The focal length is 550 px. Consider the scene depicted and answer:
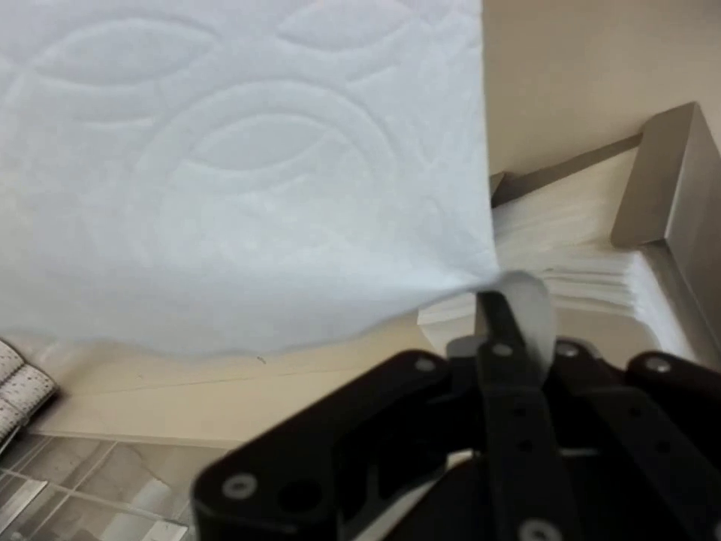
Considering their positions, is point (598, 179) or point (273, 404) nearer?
point (598, 179)

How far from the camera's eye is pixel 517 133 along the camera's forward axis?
12.80 inches

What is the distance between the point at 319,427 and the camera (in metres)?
0.100

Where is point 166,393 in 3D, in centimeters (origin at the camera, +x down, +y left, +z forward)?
(21.2, 33.3, 97.5)

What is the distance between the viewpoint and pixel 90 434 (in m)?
1.082

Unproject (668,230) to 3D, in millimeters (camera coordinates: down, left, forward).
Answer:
(-16, -119, 206)

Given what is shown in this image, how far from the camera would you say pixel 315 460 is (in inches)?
3.63

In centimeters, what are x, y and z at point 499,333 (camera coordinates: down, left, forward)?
(1.6, -3.5, 13.7)

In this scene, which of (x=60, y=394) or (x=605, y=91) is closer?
(x=605, y=91)

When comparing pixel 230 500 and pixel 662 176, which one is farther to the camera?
pixel 662 176

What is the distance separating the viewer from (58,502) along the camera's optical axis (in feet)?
3.013

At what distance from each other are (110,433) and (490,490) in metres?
1.059

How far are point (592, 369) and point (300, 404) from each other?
0.562 metres

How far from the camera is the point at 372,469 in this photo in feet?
0.359

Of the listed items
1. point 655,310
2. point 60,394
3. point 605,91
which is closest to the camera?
point 655,310

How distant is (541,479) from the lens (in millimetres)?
76

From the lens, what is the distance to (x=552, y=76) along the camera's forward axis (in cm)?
29.2

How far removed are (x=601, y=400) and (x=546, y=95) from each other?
24.4 centimetres

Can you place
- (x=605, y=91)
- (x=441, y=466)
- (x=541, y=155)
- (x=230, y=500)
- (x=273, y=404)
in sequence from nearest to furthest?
(x=230, y=500)
(x=441, y=466)
(x=605, y=91)
(x=541, y=155)
(x=273, y=404)

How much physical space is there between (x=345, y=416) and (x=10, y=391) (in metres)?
1.490

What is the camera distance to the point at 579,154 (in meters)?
0.314

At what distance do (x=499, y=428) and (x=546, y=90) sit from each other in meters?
0.256

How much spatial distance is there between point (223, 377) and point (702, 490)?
2.745 ft
